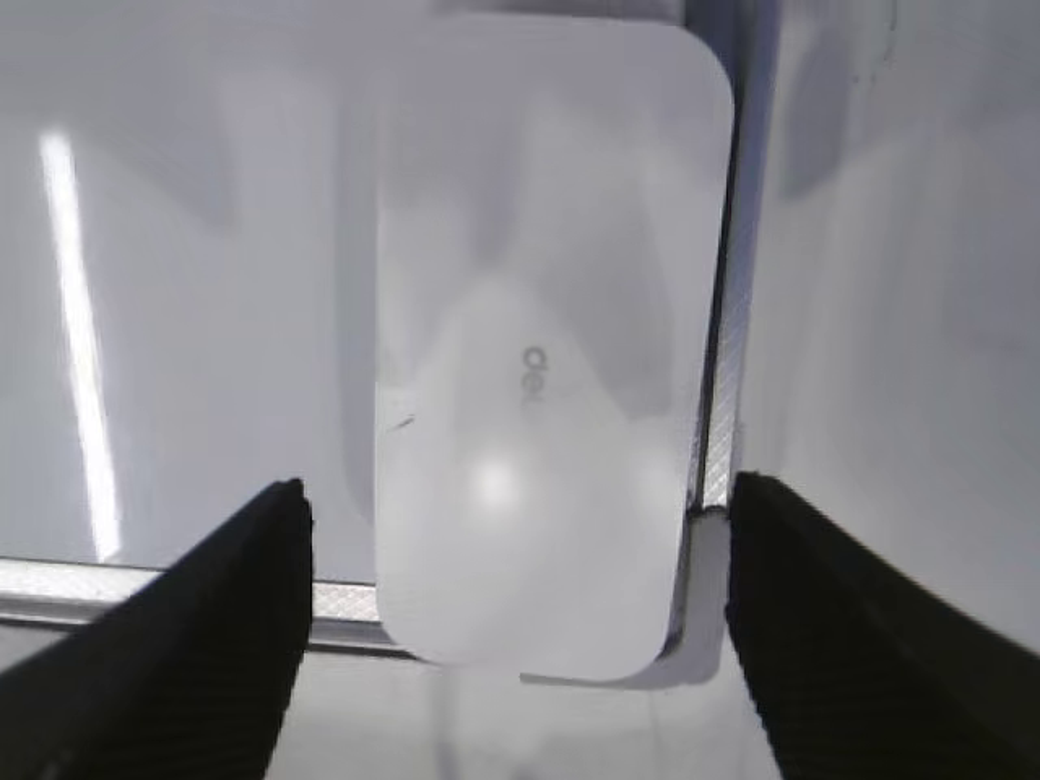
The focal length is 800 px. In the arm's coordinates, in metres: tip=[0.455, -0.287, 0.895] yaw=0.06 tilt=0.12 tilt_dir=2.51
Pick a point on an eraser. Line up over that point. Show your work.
Eraser: at (543, 342)
Going straight down, the gripper lands at: (531, 413)
Error right in the picture ≈ 0.002 m
Error up in the picture ≈ 0.015 m
Picture right, in the arm's axes = (cos(yaw), sin(yaw)) = (cos(0.06), sin(0.06)) = (0.998, 0.060)
Picture up, in the arm's axes = (-sin(yaw), cos(yaw)) = (-0.060, 0.998)
Move = error right · picture right + error up · picture up = 0.002 · (0.998, 0.060) + 0.015 · (-0.060, 0.998) = (0.001, 0.015) m
New position = tip + move = (0.455, -0.287) + (0.001, 0.015) = (0.456, -0.272) m
Distance to move = √(0.001² + 0.015²) = 0.015 m
Lined up already (within 0.02 m)? 0.015 < 0.02, so yes
